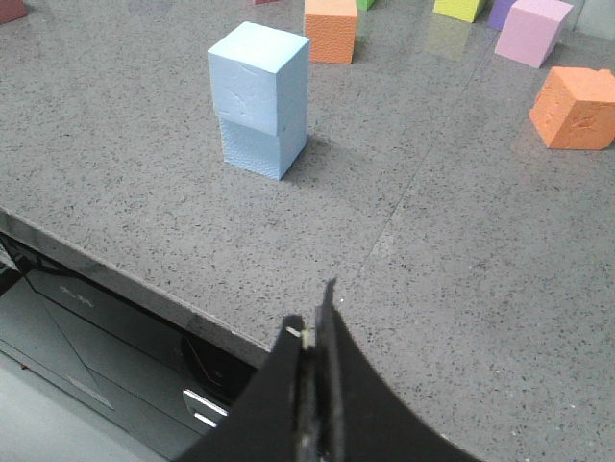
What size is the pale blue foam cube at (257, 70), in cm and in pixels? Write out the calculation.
Real size ≈ 8.3 cm
Edges: (256, 129), (259, 25)
Size in the image = sqrt((259 - 256)^2 + (129 - 25)^2) = 104 px
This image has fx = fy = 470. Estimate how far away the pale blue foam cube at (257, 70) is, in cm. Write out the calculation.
Depth = focal length * real size / size in the image = 470 * 8.3 / 104 = 37.5 cm
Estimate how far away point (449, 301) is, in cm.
36.1
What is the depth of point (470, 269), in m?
0.382
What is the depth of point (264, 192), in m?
0.431
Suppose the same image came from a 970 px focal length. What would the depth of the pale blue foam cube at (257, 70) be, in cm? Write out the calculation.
Depth = focal length * real size / size in the image = 970 * 8.3 / 104 = 77.4 cm
